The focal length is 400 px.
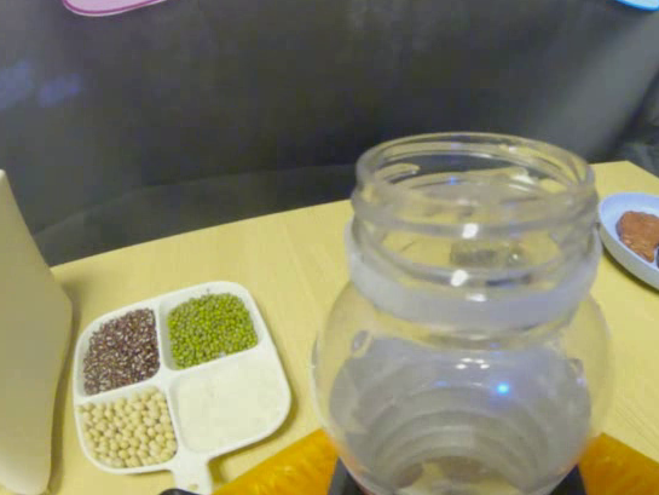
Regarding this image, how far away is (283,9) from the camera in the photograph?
0.40m

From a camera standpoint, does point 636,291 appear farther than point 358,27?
No

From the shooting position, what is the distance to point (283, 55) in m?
0.44

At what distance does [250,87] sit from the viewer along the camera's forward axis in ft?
1.51

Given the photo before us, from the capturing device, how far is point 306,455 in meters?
0.11

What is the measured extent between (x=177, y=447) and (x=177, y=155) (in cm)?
41.0

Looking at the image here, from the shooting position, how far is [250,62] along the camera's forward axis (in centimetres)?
44.1

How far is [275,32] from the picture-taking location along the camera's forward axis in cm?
42.2

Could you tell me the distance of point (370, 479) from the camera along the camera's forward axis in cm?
8.0

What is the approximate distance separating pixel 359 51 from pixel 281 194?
24.4 centimetres

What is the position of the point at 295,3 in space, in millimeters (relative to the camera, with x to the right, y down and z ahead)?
(-73, -339, 402)

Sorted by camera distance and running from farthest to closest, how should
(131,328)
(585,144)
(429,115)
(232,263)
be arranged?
(585,144)
(429,115)
(232,263)
(131,328)

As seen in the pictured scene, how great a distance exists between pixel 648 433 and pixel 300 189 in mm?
517

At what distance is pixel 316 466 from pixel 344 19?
0.52 m

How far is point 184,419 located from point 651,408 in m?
0.31

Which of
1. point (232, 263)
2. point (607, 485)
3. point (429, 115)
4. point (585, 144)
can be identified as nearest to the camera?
point (607, 485)

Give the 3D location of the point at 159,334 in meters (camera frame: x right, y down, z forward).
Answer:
(-0.128, 0.066, 0.263)

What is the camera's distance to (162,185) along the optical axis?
50.8 centimetres

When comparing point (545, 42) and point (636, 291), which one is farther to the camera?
point (545, 42)

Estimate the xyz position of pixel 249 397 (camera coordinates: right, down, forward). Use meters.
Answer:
(-0.054, 0.100, 0.222)

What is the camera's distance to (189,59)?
1.372 feet

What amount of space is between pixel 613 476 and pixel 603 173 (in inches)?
24.06
